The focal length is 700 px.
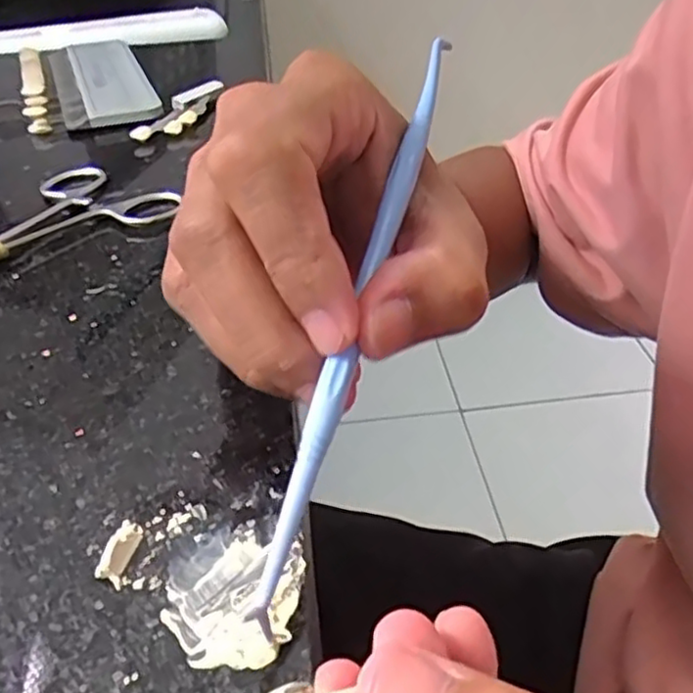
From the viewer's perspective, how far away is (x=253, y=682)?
0.131m

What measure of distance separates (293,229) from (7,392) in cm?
10.8

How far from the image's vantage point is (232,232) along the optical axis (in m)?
0.148

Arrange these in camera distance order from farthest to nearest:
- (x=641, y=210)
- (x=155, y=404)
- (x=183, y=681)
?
(x=641, y=210), (x=155, y=404), (x=183, y=681)

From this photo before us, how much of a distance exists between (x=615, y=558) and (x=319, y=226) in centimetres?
39.5

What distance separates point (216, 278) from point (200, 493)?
0.053 metres

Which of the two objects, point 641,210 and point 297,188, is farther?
point 641,210

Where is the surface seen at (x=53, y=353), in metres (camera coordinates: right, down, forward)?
(-0.089, 0.002, 0.211)

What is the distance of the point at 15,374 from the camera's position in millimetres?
203

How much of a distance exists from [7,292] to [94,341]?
47 mm

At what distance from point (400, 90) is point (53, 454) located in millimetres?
1461

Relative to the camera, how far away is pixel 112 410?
190 millimetres

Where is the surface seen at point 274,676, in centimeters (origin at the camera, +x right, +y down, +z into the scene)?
(-1.3, 6.2, 13.1)

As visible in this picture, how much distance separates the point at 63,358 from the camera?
0.209m

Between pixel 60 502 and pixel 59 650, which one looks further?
pixel 60 502

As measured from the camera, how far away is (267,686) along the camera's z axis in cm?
13.0

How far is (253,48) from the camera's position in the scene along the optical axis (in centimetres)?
94.7

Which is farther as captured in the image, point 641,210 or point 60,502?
point 641,210

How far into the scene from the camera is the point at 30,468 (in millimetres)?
174

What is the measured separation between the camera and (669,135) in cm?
30.3

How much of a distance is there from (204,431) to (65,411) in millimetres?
40

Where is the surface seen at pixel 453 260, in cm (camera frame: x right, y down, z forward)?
(2.4, -1.9, 15.9)

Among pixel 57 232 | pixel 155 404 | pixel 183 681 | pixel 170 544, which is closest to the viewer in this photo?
pixel 183 681
